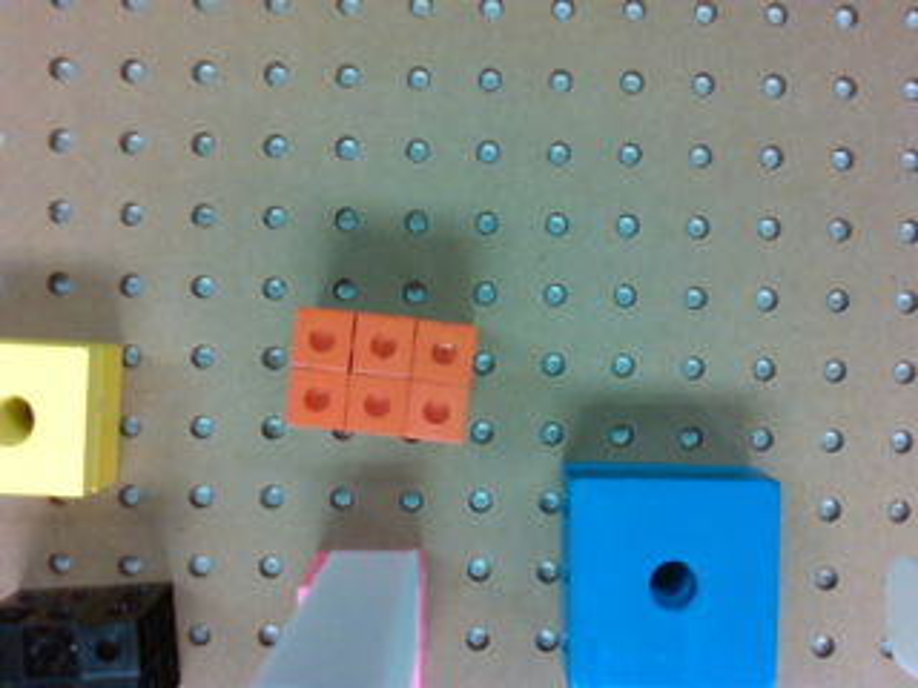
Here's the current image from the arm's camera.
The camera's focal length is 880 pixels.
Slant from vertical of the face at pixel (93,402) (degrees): 2
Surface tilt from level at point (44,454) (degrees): 1
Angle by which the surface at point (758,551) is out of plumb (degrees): 88
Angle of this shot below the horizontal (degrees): 88
